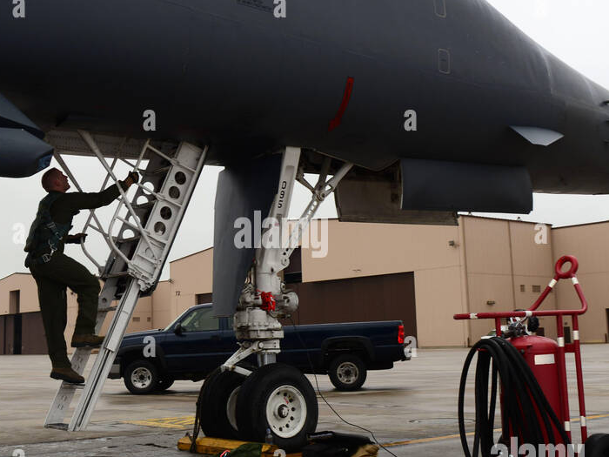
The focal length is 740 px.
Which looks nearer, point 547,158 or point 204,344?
point 547,158

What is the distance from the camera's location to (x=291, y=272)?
936 cm

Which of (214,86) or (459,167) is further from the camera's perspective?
(459,167)

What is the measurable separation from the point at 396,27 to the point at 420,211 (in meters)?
2.07

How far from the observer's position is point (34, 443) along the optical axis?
892 centimetres

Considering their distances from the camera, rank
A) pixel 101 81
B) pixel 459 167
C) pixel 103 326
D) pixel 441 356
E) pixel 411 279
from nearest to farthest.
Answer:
1. pixel 101 81
2. pixel 103 326
3. pixel 459 167
4. pixel 441 356
5. pixel 411 279

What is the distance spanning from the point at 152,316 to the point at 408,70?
56.9 meters

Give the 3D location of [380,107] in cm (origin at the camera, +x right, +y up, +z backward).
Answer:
(74, 118, -743)

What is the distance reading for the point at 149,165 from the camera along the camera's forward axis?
295 inches

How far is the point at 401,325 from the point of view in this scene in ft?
57.2

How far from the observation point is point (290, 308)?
8.10 meters

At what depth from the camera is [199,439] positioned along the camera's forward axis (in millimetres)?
7741

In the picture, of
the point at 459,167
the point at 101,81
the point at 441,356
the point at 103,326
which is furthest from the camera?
the point at 441,356

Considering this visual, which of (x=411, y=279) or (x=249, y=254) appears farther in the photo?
(x=411, y=279)

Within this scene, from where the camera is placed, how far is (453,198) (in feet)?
27.6

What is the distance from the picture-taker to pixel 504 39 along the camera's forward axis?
8466 millimetres

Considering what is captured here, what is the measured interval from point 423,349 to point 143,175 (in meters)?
38.5

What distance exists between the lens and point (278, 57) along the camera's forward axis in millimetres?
6612

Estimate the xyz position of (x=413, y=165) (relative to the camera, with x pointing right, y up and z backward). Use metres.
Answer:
(1.18, 0.67, -8.16)

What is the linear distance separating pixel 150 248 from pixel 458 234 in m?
37.1

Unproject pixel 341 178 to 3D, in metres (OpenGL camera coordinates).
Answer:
(0.41, 0.56, -8.37)

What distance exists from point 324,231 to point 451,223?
3974 cm

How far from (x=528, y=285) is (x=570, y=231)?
4288 mm
